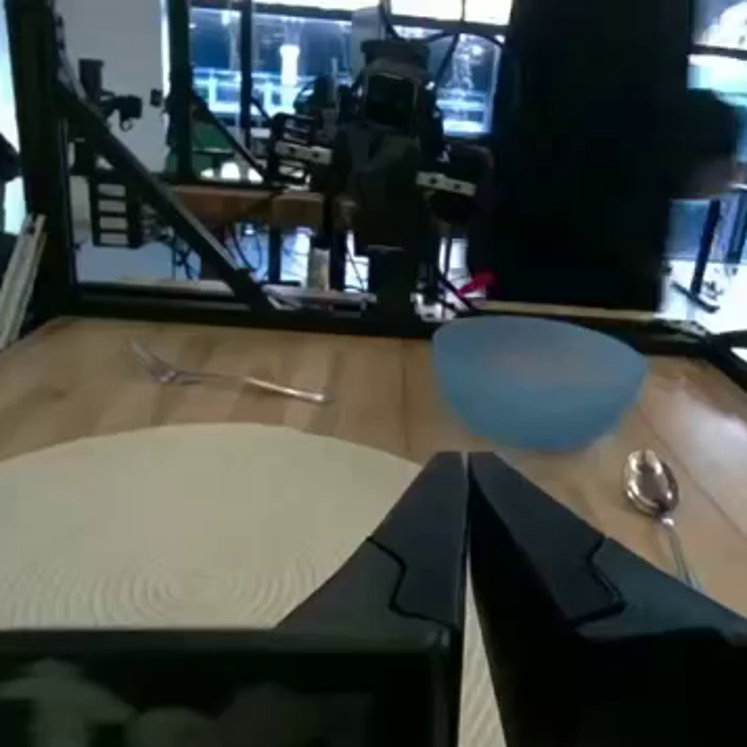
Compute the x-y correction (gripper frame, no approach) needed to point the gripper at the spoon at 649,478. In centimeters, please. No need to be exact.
right: 15 cm; down: 18 cm
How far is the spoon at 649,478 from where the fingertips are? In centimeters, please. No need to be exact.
39 cm
